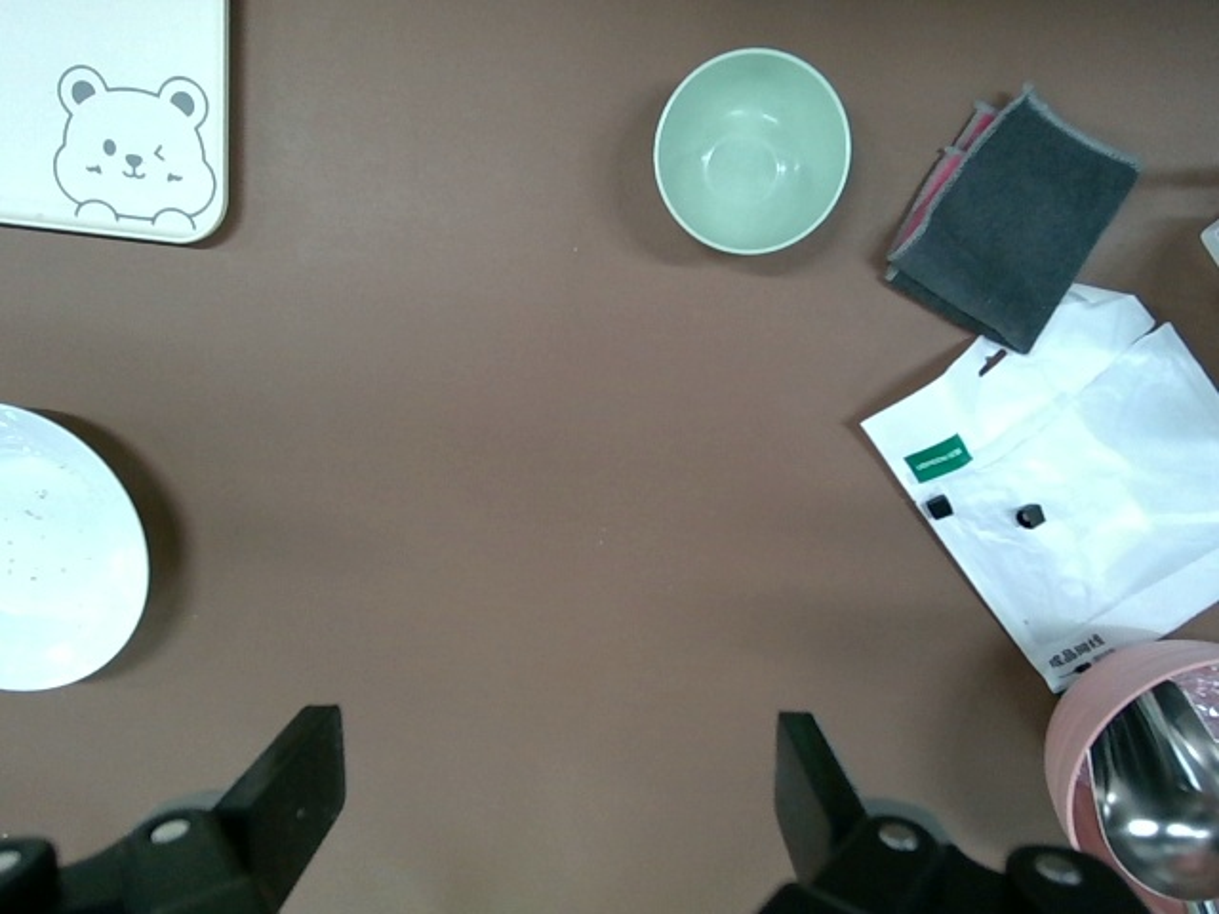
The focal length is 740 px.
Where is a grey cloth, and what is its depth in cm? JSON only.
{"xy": [1018, 214], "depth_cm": 48.9}
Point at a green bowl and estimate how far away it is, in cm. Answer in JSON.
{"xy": [751, 153], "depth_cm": 49.3}
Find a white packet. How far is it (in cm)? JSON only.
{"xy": [1065, 496], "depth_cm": 53.5}
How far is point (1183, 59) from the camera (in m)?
0.48
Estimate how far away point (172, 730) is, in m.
0.61
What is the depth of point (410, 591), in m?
0.57
